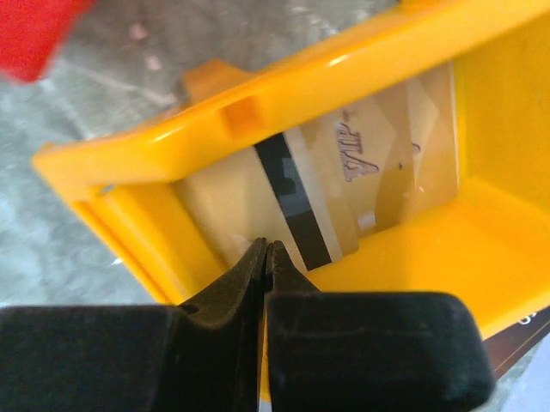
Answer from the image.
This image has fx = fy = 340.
From the camera's point of view, is the spot at pixel (339, 166) or the spot at pixel (119, 75) farther away?
The spot at pixel (339, 166).
Compared with the spot at pixel (509, 69), is the spot at pixel (415, 227) farther from the camera?
Yes.
For this image, determine the depth of the spot at pixel (247, 163). Give it in inches.
About 5.6 inches.
Distance of the spot at pixel (229, 23) from the lens? Give it in inches.
About 4.8 inches.
Is the gap between the camera and the spot at pixel (531, 62) smaller than 7 inches?
Yes.
